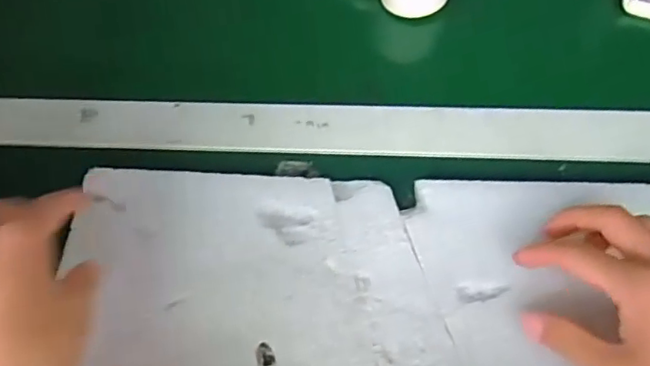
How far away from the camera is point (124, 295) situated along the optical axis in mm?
357

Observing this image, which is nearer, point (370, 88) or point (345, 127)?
point (345, 127)

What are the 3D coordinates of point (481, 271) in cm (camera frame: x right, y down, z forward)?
(9.6, 5.3, 36.5)

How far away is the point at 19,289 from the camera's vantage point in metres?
0.250

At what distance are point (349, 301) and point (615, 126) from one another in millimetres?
236

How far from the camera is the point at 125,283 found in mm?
361

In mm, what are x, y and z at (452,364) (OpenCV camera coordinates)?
(72, 102, 340)

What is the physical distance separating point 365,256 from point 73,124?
24.1cm

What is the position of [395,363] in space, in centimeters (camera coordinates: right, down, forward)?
(4.0, 10.2, 34.1)

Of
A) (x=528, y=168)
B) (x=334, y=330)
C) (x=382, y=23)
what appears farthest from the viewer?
(x=382, y=23)

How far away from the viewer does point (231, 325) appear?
35.5cm

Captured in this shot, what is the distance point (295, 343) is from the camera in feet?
1.144

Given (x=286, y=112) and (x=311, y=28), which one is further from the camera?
(x=311, y=28)

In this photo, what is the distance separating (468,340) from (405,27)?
0.264 m

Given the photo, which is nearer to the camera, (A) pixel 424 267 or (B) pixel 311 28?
(A) pixel 424 267

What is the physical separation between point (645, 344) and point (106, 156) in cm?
34.5

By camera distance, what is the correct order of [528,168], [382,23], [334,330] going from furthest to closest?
[382,23], [528,168], [334,330]

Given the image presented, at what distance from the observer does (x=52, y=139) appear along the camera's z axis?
0.420m

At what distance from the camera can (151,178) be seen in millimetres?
398

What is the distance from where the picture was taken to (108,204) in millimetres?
385

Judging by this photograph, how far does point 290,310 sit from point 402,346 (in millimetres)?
69

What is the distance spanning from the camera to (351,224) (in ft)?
1.234
